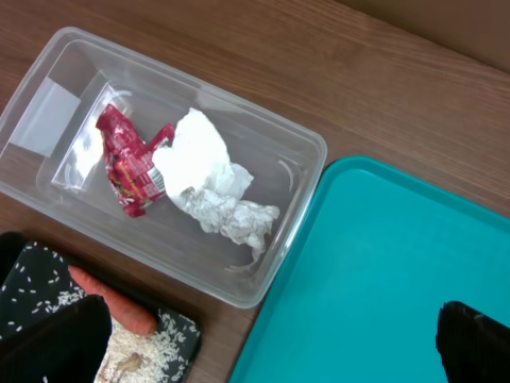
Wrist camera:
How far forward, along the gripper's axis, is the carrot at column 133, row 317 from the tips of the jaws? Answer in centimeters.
22.1 centimeters or so.

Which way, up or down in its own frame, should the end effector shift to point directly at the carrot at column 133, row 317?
Move the gripper down.

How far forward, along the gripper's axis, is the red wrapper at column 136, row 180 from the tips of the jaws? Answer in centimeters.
30.2 centimeters or so.

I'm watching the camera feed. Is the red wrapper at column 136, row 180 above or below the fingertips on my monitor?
In the image, the red wrapper at column 136, row 180 is above the fingertips.

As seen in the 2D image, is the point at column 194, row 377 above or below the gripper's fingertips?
In the 2D image, the point at column 194, row 377 is below the gripper's fingertips.

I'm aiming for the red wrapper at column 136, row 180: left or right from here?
Looks like left.

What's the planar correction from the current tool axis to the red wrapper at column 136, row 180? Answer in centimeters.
You'd move 16.5 centimeters left and 9.4 centimeters down.

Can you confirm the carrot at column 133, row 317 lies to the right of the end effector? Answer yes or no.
no

